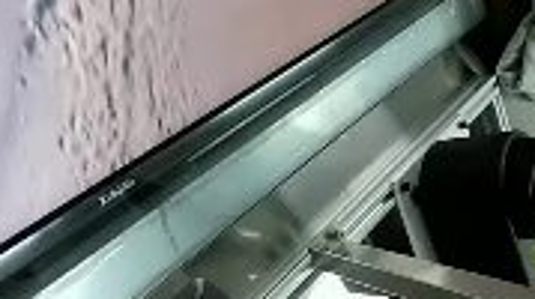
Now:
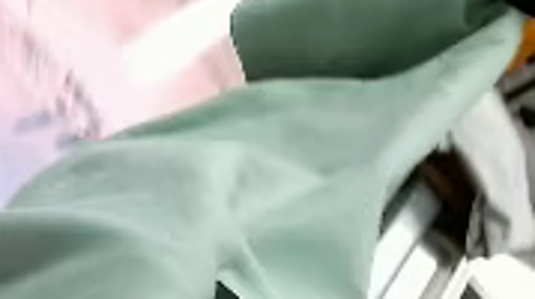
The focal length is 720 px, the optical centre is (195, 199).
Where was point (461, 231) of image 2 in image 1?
[492, 57]
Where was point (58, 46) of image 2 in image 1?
out of view
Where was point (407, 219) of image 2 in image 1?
[450, 15]
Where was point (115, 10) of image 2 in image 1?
out of view
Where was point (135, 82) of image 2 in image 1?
out of view
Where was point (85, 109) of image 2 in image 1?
out of view
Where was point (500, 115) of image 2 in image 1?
out of view
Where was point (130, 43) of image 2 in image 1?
out of view
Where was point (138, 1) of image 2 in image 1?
out of view
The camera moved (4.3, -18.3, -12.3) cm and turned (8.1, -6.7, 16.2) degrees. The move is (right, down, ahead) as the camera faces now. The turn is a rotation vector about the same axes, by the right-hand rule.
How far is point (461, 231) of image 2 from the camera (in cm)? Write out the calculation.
In image 1: (492, 57)
Lens distortion: small
Corrected for the turn = (492, 57) rotated by (-8.1, 6.7, -16.2) degrees = (546, 64)
Disparity in y = 64 - 231 = -167 px
Pixels from centre = 64 - 199 = -135 px
Depth = (focal length * move down - pixels from centre * move ahead) / disparity = (720 * (-18.3) - (-135) * (-12.3)) / (-167) = (-13176 - 1660.5) / (-167) = -14836.5 / (-167) = 88.8 cm
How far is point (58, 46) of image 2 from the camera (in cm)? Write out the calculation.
In image 1: out of view, so can't triangulate
Estimated depth: about 63.8 cm
